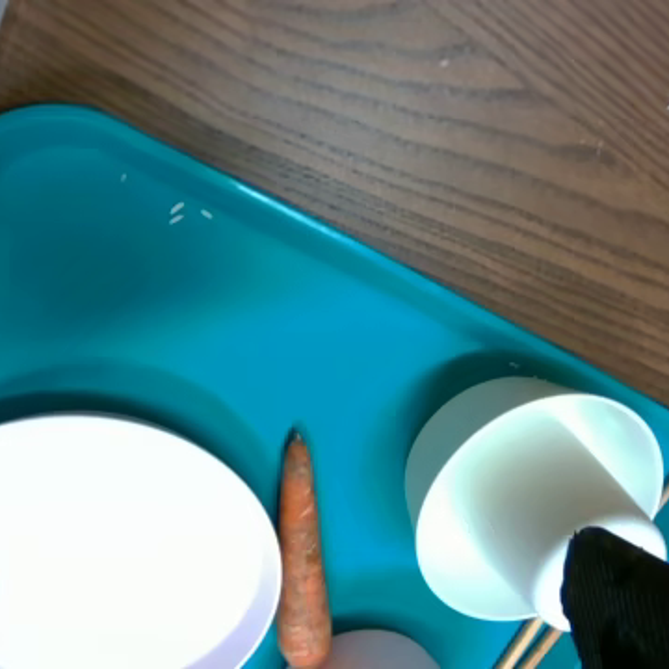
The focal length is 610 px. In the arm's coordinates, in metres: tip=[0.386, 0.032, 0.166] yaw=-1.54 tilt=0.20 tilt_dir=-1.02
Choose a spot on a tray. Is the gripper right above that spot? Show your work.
Tray: at (216, 322)
Where the gripper would land: (205, 275)
Offset right in the picture ≈ 0.003 m
Offset up in the picture ≈ -0.021 m
Picture right, in the arm's axes = (cos(yaw), sin(yaw)) = (cos(-1.54), sin(-1.54)) = (0.031, -1.000)
Picture up, in the arm's axes = (-sin(yaw), cos(yaw)) = (1.000, 0.031)
Move = offset right × picture right + offset up × picture up = 0.003 × (0.031, -1.000) + (-0.021) × (1.000, 0.031) = (-0.021, -0.004) m
New position = tip + move = (0.386, 0.032) + (-0.021, -0.004) = (0.365, 0.028) m
Length of the move = √((-0.021)² + (-0.004)²) = 0.021 m
Lined up (within 0.02 m)? 0.021 ≥ 0.02, so no
